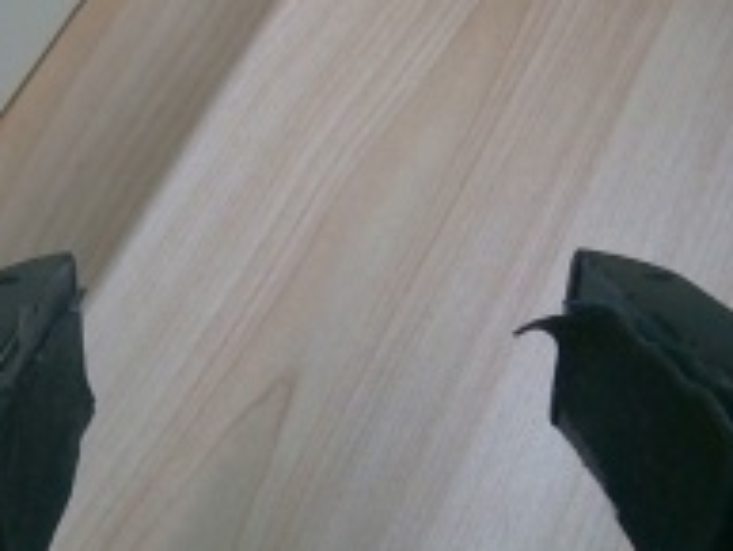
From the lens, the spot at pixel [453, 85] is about 0.218 m away.
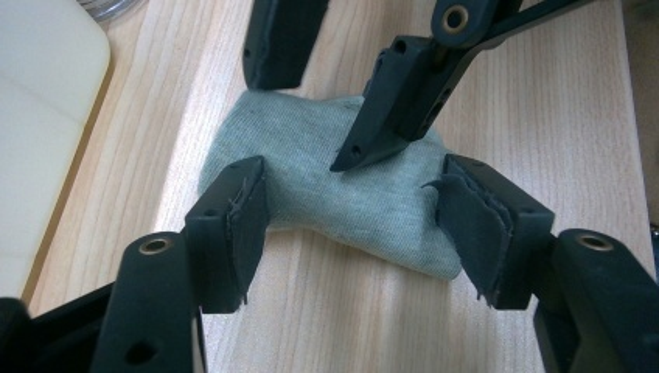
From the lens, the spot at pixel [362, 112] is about 0.083 m away.
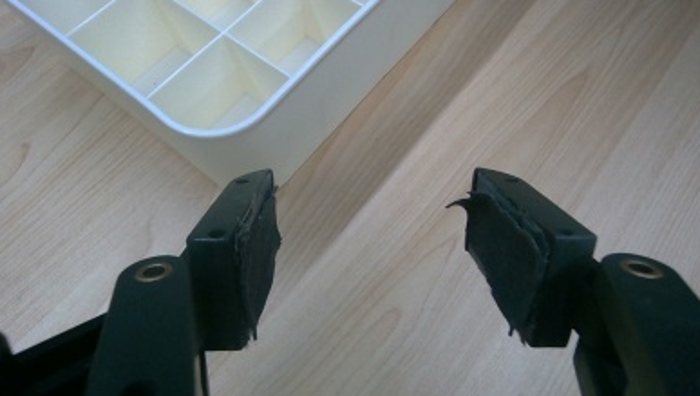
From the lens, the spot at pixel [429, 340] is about 0.186 m away.
